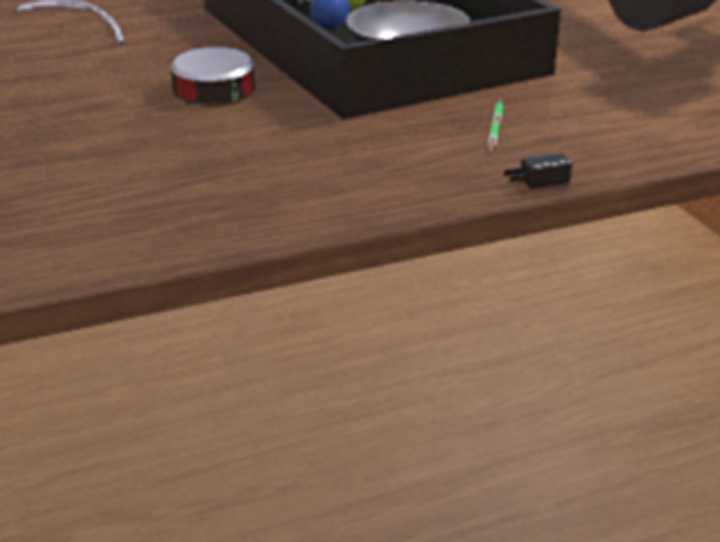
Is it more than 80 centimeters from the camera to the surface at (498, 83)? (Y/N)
Y.

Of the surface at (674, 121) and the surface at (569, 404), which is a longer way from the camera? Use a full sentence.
Between the surface at (569, 404) and the surface at (674, 121), the one that lies farther from the camera is the surface at (569, 404).

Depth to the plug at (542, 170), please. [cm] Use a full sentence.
Relative to the camera, the plug at (542, 170) sits at a depth of 95 centimeters.

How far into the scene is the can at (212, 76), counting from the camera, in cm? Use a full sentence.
The can at (212, 76) sits 109 centimeters from the camera.

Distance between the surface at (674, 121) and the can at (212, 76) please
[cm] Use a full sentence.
The straight-line distance between the surface at (674, 121) and the can at (212, 76) is 46 centimeters.

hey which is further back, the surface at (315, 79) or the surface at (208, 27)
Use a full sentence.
Of the surface at (315, 79) and the surface at (208, 27), the camera is farther from the surface at (208, 27).

